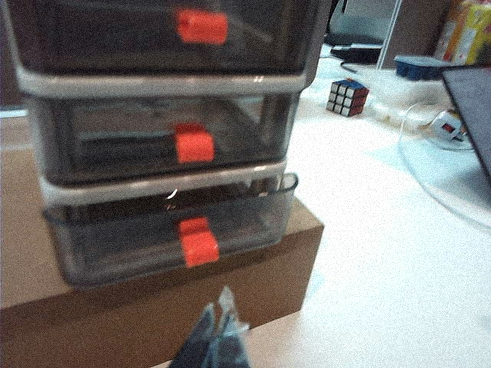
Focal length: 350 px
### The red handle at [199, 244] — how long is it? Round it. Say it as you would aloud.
Three centimetres

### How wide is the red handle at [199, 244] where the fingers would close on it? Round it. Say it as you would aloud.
Two centimetres

